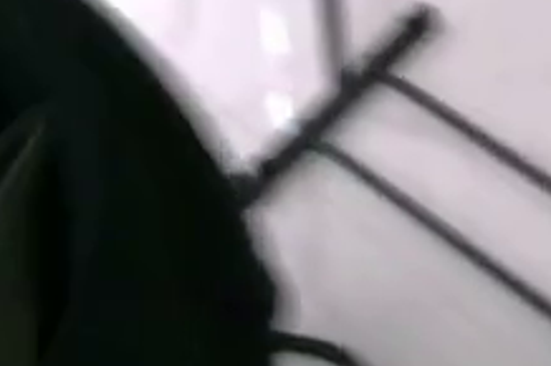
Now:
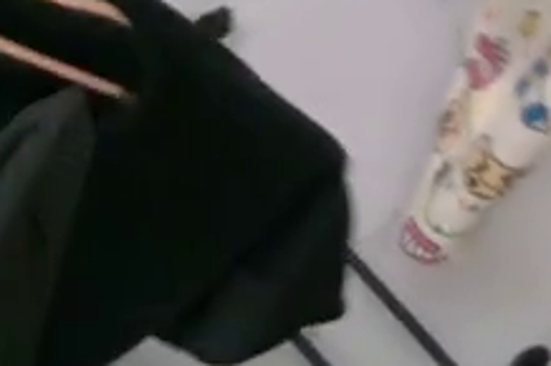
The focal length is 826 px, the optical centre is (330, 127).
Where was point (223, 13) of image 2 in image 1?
[424, 12]
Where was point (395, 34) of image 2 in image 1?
out of view
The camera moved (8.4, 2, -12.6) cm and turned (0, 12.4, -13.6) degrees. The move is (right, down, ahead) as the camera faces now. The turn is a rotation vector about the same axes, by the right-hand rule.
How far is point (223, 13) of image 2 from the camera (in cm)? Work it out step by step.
Same point in image 1: (424, 12)
Lens distortion: small
Without the rotation = (424, 12) rotated by (0, -12.4, 13.6) degrees = (271, 17)
Shift in x = 271 - 223 = 48 px
Pixels from centre = 271 - 330 = -59 px
Depth = (focal length × move right - pixels from centre × move ahead) / shift = (826 × 8.4 - (-59) × (-12.6)) / 48 = (6938.4 - 743.4) / 48 = 6195 / 48 = 129.1 cm
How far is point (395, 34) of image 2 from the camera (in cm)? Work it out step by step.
Same point in image 1: out of view, so can't triangulate
Depth ≈ 143.2 cm
